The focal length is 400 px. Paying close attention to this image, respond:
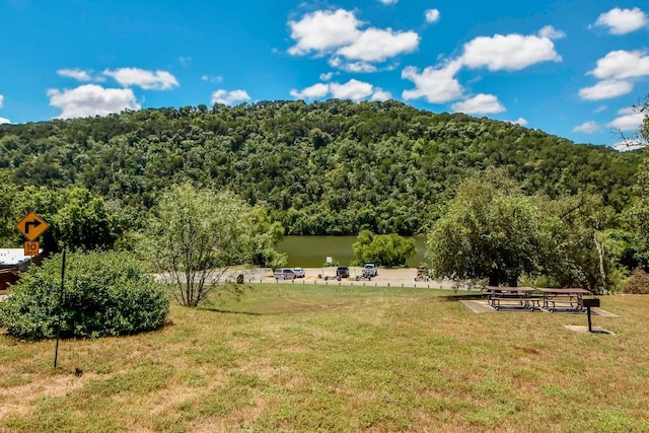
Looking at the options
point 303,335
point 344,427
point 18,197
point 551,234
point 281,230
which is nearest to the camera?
point 344,427

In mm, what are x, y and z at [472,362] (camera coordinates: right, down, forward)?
(3014, 2983, 8242)

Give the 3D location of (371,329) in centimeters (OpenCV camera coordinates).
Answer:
(128, 305, 1091)

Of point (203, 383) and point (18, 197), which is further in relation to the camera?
point (18, 197)

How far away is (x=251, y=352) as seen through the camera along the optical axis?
853 cm

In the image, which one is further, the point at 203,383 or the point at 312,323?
the point at 312,323

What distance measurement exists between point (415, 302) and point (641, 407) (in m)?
11.1

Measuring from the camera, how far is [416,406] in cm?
619

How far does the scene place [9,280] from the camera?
2200 cm

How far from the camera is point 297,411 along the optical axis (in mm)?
5820

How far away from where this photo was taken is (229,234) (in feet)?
55.4

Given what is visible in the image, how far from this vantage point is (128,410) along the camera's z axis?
5.79 m

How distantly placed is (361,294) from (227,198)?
1532 centimetres

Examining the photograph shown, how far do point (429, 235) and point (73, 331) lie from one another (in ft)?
50.3

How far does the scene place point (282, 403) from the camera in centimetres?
610

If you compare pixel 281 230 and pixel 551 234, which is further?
pixel 281 230

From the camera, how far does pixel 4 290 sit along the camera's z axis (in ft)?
68.6

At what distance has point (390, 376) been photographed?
7.26 m

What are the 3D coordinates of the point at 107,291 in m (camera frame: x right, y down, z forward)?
(-5.11, 1.77, 9.53)

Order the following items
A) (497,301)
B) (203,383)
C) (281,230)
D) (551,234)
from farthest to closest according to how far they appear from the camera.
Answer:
(281,230) → (551,234) → (497,301) → (203,383)

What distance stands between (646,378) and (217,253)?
547 inches

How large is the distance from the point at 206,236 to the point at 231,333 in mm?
7341

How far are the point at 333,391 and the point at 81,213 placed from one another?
4064 centimetres
